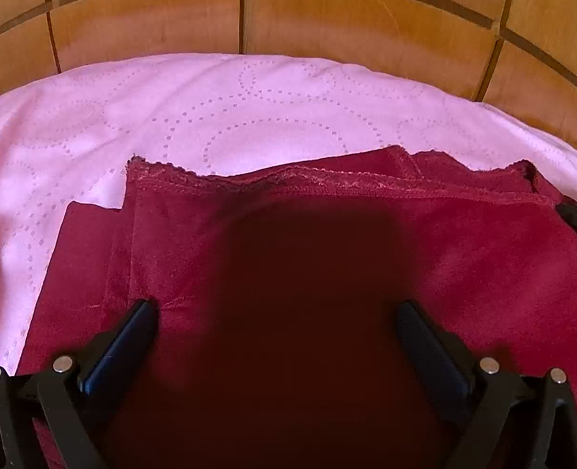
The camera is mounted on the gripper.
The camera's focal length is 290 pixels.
depth at the pink bedspread at (228, 109): 218 millimetres
camera range to the dark red garment at (370, 247): 126 millimetres
the wooden panelled headboard at (256, 0) camera distance: 305 millimetres
measured depth of the spot at pixel (295, 90): 247 millimetres
camera range to the spot at pixel (130, 18): 307 millimetres
larger camera distance the spot at pixel (255, 377) or the spot at pixel (225, 275): the spot at pixel (225, 275)
farther item, the spot at pixel (340, 405) vs the spot at pixel (141, 121): the spot at pixel (141, 121)
line length the dark red garment at (370, 247) to the wooden panelled headboard at (256, 0): 379 millimetres
